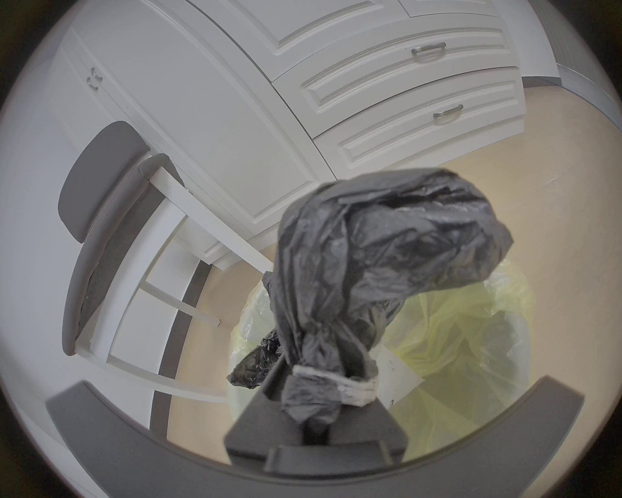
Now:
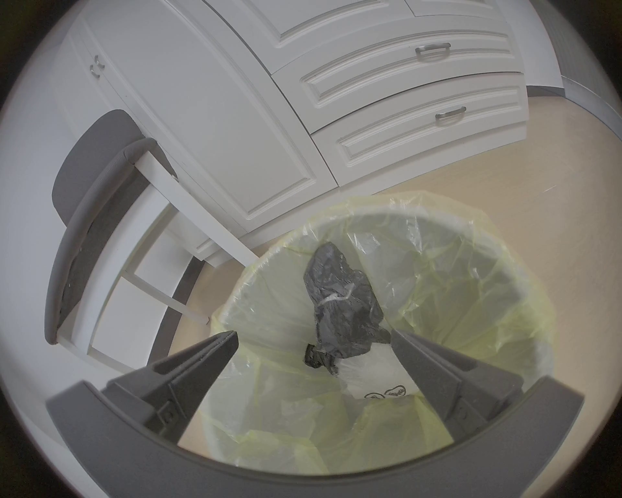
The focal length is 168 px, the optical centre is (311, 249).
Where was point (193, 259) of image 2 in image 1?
[201, 263]
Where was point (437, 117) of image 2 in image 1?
[435, 116]
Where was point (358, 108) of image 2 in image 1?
[358, 112]
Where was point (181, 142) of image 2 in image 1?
[186, 150]
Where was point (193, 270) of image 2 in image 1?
[201, 273]
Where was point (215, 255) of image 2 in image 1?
[223, 258]
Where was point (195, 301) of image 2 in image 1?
[204, 303]
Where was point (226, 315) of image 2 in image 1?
[248, 316]
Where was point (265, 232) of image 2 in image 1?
[271, 235]
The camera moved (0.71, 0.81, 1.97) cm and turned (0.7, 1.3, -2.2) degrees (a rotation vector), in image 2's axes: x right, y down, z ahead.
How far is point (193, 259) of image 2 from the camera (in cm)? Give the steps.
In image 1: (201, 263)
Lens distortion: too large to triangulate
Depth by eye ≈ 96.6 cm
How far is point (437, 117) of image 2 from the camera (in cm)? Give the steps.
In image 1: (435, 116)
Lens distortion: too large to triangulate
Depth by eye ≈ 31.6 cm
